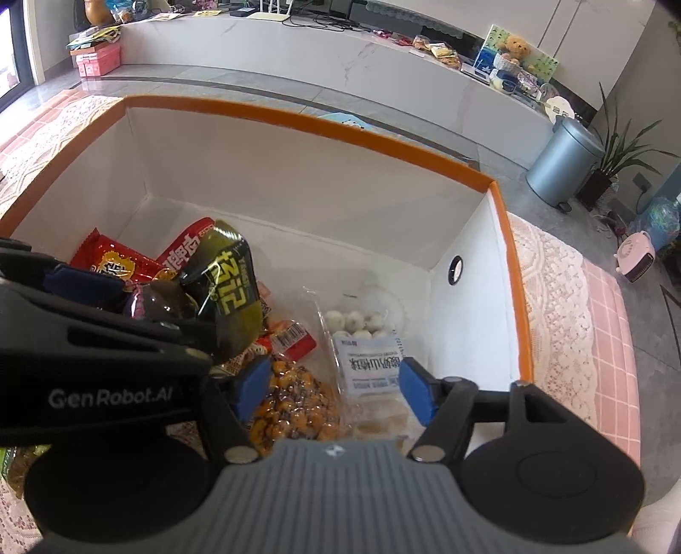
- What distance is the spot at pixel (x=333, y=437) from the camera at? Measure in mm.
- The camera is 173 millimetres from the spot at pixel (x=333, y=437).
- The spot at pixel (x=296, y=377) and the spot at pixel (x=604, y=220): how much farther off is the second one? Measure in mm.
- 1126 millimetres behind.
- Depth estimate for the spot at pixel (x=320, y=347), please. Measure in mm.
- Approximately 220 millimetres.
- In this picture, how far from the camera is the spot at pixel (x=103, y=230)? Measure in mm.
- It's 208 millimetres away.
- Checking: how far is the spot at pixel (x=379, y=360) from my camera right now? Measure in mm.
- It's roughly 198 millimetres from the lens.
- Say the depth of the spot at pixel (x=185, y=218). Measure in mm.
- Its depth is about 256 millimetres.
- Determine the distance from the spot at pixel (x=333, y=437) to the spot at pixel (x=296, y=377). Measure in mm.
- Somewhere around 44 millimetres.
